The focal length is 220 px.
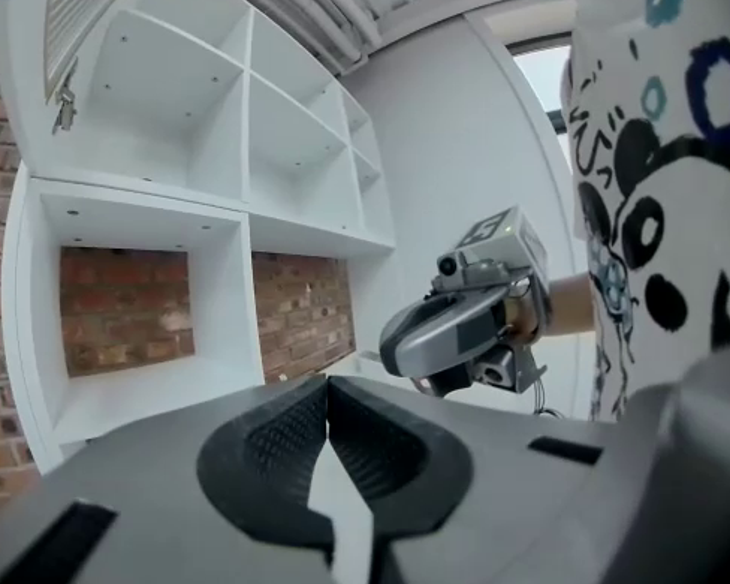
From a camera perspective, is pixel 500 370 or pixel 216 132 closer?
pixel 500 370

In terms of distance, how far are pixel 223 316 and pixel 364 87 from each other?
1704 millimetres

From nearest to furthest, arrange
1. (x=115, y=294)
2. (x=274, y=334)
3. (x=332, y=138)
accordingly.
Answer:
(x=115, y=294) → (x=332, y=138) → (x=274, y=334)

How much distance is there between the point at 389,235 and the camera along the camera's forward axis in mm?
929

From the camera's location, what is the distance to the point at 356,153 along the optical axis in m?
0.704

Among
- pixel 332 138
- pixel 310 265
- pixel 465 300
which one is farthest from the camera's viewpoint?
pixel 310 265

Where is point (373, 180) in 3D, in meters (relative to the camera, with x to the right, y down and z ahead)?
(0.047, -0.486, 0.921)

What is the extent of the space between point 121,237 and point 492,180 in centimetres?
136.1

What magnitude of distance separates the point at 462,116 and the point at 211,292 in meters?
1.416

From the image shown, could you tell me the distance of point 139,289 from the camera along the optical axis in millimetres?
350

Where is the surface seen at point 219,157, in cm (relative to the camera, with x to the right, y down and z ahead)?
(-26.6, -24.8, 31.8)

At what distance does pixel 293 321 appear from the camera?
2.621 feet

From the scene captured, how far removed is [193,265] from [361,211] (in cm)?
49.6

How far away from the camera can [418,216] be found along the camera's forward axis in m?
1.148

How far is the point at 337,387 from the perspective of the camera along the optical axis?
0.105 metres

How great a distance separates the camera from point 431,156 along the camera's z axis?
1094mm

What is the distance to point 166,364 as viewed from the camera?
33.4 centimetres

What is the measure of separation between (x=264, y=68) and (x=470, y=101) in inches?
42.67

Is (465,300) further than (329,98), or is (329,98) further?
(329,98)

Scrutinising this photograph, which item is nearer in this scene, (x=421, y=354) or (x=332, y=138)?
(x=421, y=354)

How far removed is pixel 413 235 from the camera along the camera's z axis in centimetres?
115.8

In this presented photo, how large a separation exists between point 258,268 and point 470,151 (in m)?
1.160

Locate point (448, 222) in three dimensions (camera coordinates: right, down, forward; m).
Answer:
(0.425, -0.341, 1.096)
